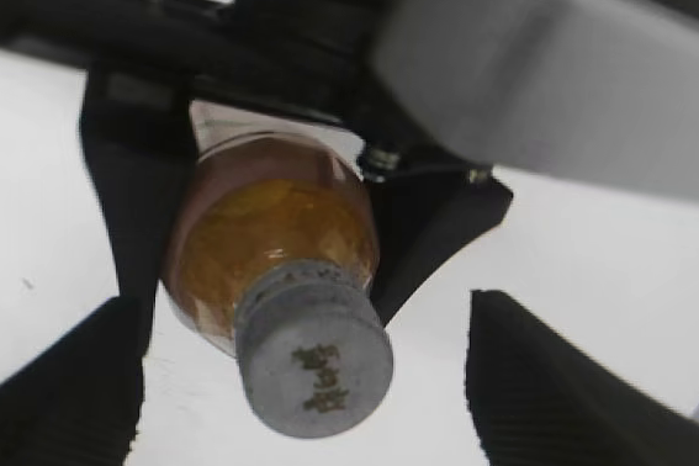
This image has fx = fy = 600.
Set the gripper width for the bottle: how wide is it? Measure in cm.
5.6 cm or so.

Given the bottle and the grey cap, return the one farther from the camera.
The bottle is the more distant one.

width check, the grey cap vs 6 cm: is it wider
No.

